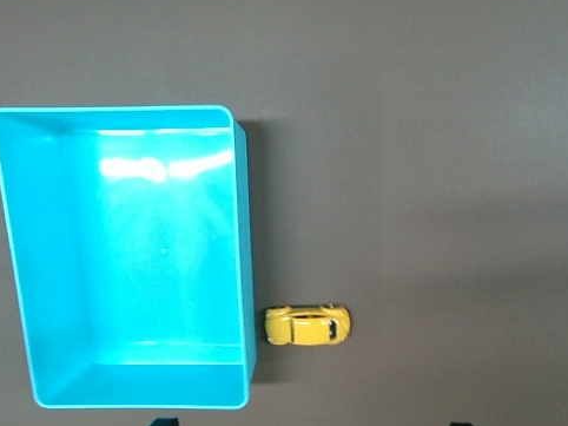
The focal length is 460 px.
If the turquoise rectangular plastic bin at [125, 198] were picked up and set down at the car, it would have traveled across the image to the right.
The way the turquoise rectangular plastic bin at [125, 198] must go, vertically in the frame, to land at the car is down.
